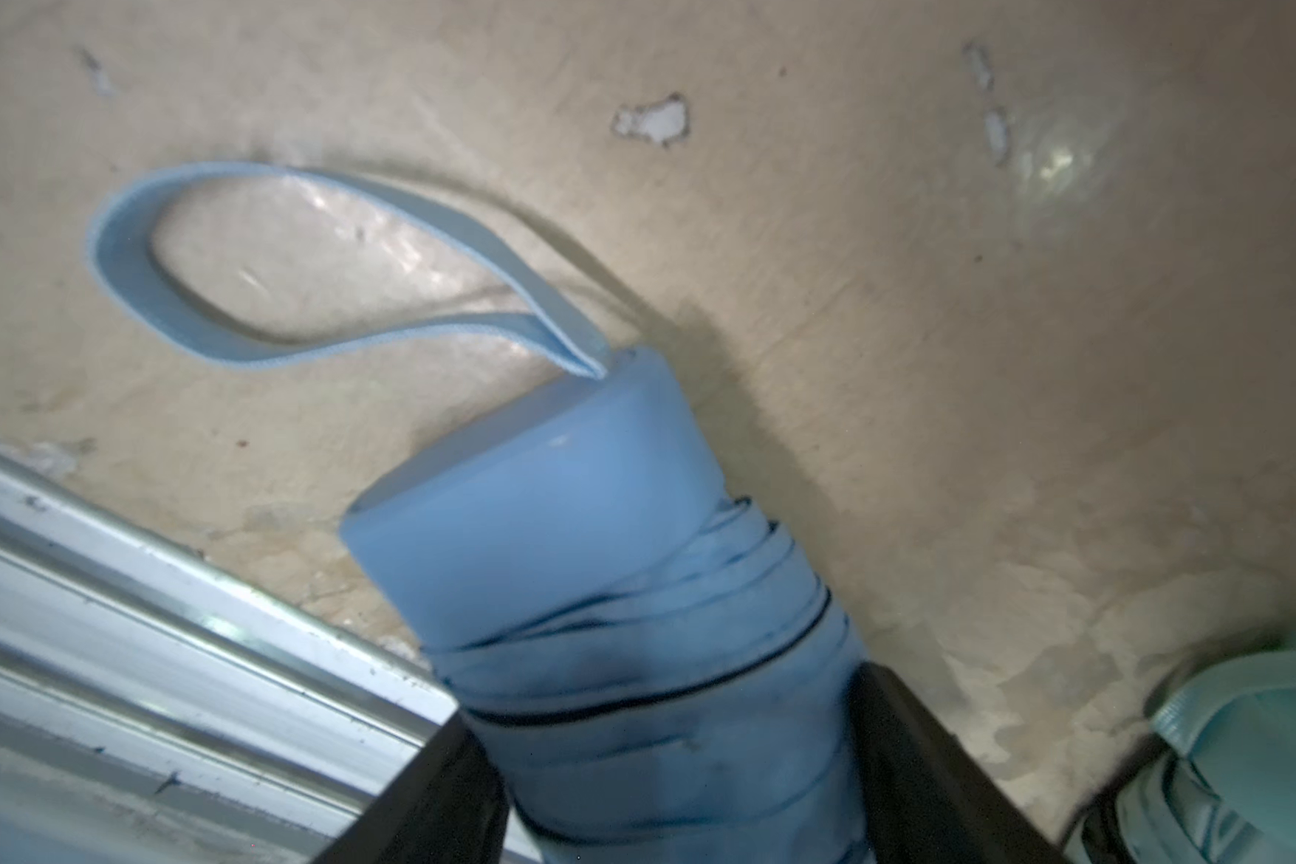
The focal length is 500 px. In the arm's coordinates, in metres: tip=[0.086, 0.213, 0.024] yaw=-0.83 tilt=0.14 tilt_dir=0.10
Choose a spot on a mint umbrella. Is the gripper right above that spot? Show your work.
Mint umbrella: at (1255, 744)
Spot straight below the gripper: (688, 635)
Gap right in the image ≈ 0.122 m
Gap up in the image ≈ -0.018 m
Image right, in the arm's axes = (cos(yaw), sin(yaw)) = (cos(-0.83), sin(-0.83)) = (0.675, -0.738)
Image up, in the arm's axes = (-sin(yaw), cos(yaw)) = (0.738, 0.675)
Move = gap right × image right + gap up × image up = 0.122 × (0.675, -0.738) + (-0.018) × (0.738, 0.675) = (0.069, -0.102) m
Target = tip + move = (0.086, 0.213) + (0.069, -0.102) = (0.155, 0.111) m
Length of the move = √(0.069² + (-0.102)²) = 0.123 m
Lined up (within 0.02 m)? 0.123 ≥ 0.02, so no
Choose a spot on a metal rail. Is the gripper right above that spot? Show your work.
Metal rail: at (144, 591)
Spot straight below the gripper: (688, 635)
Gap right in the image ≈ -0.109 m
Gap up in the image ≈ 0.016 m
Image right, in the arm's axes = (cos(yaw), sin(yaw)) = (cos(-0.83), sin(-0.83)) = (0.675, -0.738)
Image up, in the arm's axes = (-sin(yaw), cos(yaw)) = (0.738, 0.675)
Move = gap right × image right + gap up × image up = -0.109 × (0.675, -0.738) + 0.016 × (0.738, 0.675) = (-0.062, 0.091) m
Target = tip + move = (0.086, 0.213) + (-0.062, 0.091) = (0.024, 0.304) m
Length of the move = √((-0.062)² + 0.091²) = 0.110 m
Lined up (within 0.02 m)? 0.110 ≥ 0.02, so no
